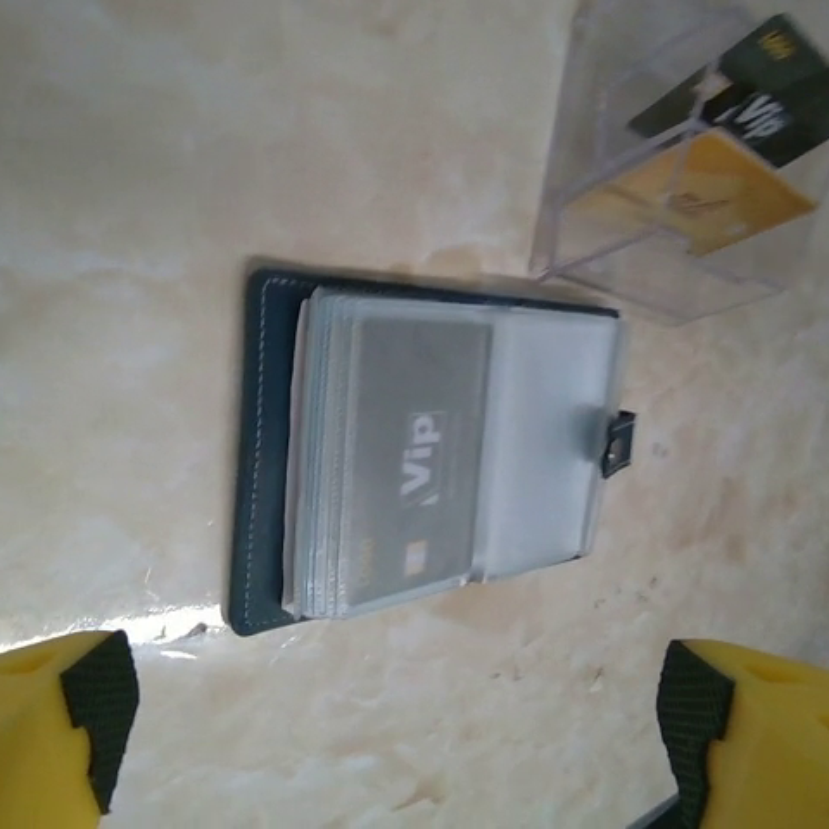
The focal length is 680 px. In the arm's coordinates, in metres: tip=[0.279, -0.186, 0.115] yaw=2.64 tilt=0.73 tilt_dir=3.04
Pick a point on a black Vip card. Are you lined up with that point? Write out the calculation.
Black Vip card: pixel (765, 95)
Spot straight below the gripper: (137, 493)
Offset right in the image ~ 0.201 m
Offset up in the image ~ 0.117 m
Image right, in the arm's axes = (cos(yaw), sin(yaw)) = (cos(2.64), sin(2.64)) = (-0.877, 0.481)
Image up, in the arm's axes = (-sin(yaw), cos(yaw)) = (-0.481, -0.877)
Move = offset right * image right + offset up * image up = 0.201 * (-0.877, 0.481) + 0.117 * (-0.481, -0.877) = (-0.233, -0.006) m
Target = tip + move = (0.279, -0.186) + (-0.233, -0.006) = (0.046, -0.192) m
Length of the move = sqrt((-0.233)**2 + (-0.006)**2) = 0.233 m
Lined up (within 0.02 m)? 0.233 >= 0.02, so no
